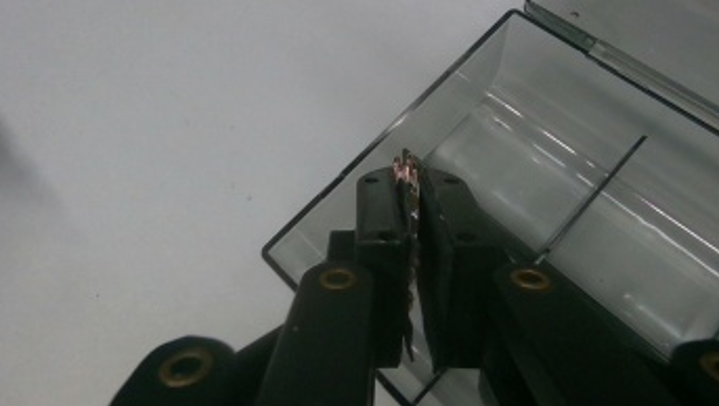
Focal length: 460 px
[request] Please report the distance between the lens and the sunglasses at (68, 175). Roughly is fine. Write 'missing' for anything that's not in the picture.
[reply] missing
